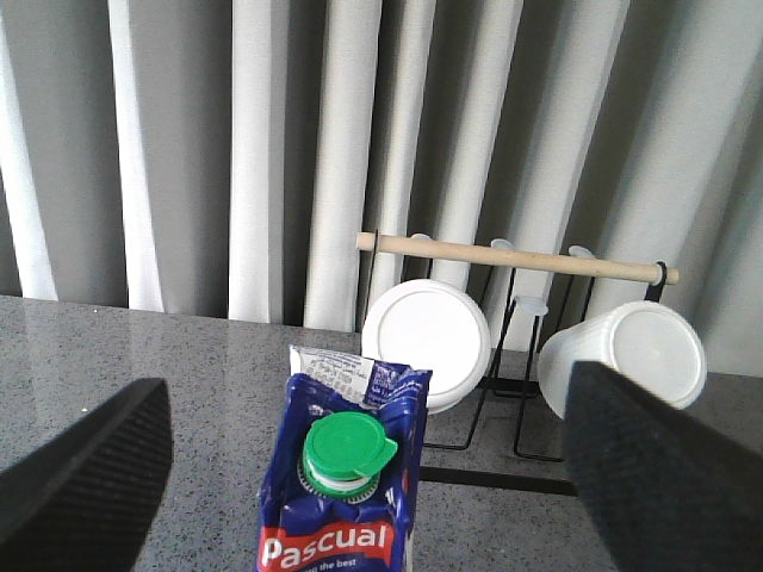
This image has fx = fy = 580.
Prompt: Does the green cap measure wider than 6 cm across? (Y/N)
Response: N

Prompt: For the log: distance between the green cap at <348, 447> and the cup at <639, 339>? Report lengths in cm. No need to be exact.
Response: Close to 25 cm.

